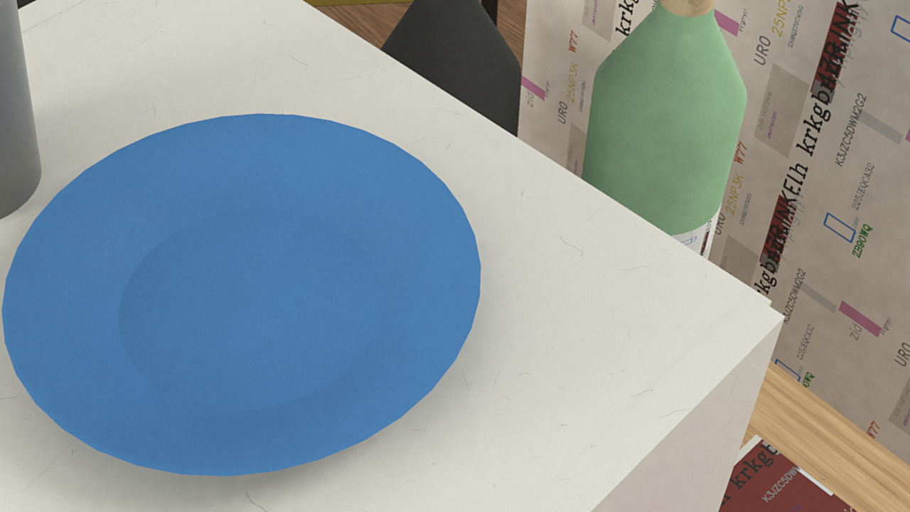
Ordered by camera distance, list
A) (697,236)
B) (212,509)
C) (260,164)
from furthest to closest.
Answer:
1. (697,236)
2. (260,164)
3. (212,509)

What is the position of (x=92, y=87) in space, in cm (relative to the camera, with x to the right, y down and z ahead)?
(-17.5, -8.2, 59.3)

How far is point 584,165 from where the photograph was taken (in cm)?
75.2

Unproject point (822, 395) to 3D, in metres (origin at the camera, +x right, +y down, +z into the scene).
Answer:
(0.391, 0.148, 1.304)

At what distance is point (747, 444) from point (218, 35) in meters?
0.43

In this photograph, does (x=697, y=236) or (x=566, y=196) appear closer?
(x=566, y=196)

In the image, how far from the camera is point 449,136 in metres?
0.57

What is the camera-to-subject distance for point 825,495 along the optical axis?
0.77 meters

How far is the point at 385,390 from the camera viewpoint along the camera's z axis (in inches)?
18.03

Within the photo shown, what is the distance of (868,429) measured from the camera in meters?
1.27

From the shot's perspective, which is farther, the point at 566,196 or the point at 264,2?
the point at 264,2

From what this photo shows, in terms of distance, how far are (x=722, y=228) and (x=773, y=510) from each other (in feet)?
1.84

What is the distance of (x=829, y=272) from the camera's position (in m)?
1.20

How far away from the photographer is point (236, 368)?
0.48 metres

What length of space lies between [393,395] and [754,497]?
396mm

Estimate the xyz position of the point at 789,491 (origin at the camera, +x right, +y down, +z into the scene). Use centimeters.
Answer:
(21.1, 14.9, 77.5)

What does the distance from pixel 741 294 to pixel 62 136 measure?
0.32 meters

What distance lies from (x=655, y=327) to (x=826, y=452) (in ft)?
1.23

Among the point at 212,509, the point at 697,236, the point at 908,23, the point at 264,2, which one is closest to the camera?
the point at 212,509

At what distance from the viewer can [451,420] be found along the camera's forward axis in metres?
0.47

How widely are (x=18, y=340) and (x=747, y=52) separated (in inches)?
32.64

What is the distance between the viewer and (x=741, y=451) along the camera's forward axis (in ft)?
2.61

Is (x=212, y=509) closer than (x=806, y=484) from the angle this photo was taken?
Yes
